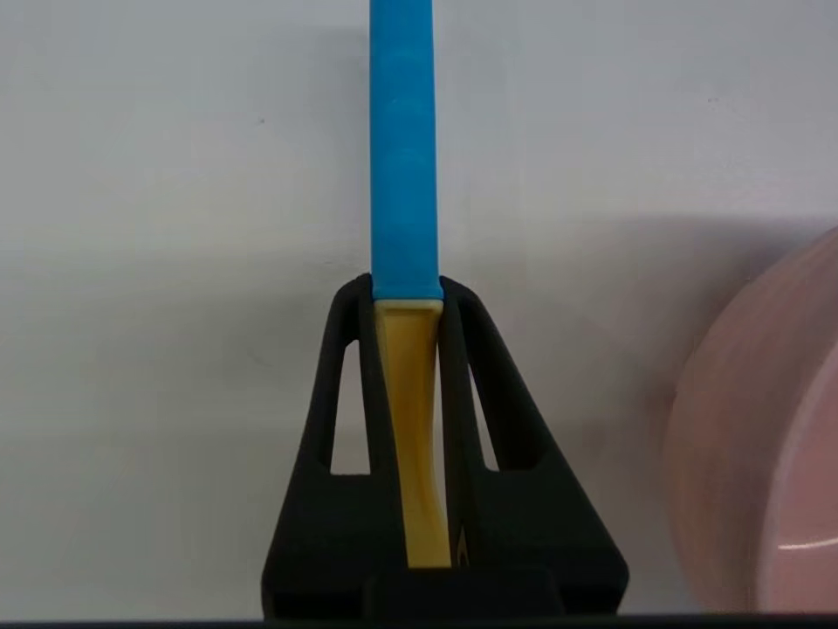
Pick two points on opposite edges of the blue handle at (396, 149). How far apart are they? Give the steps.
Real size ~ 1.3 cm
Endpoints: (370, 151), (434, 148)
Size in pixels = sqrt((434 - 370)**2 + (151 - 148)**2) = 64 px
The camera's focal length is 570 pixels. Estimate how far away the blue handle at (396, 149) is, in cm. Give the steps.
Depth = focal length * real size / size in pixels = 570 * 1.3 / 64 = 11.6 cm
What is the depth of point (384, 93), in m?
0.115
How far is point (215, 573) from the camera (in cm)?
16.8
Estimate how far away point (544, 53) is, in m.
0.159
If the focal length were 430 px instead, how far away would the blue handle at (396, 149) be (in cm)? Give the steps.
Depth = focal length * real size / size in pixels = 430 * 1.3 / 64 = 8.7 cm
